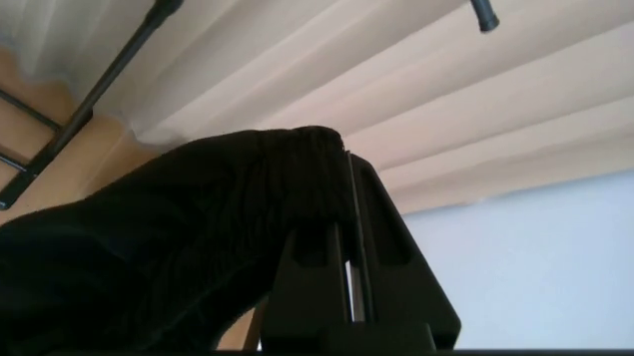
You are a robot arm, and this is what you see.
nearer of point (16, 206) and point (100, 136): point (16, 206)
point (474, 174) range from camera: 100.2 centimeters
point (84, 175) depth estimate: 106.0 centimeters
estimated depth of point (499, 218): 98.7 centimeters
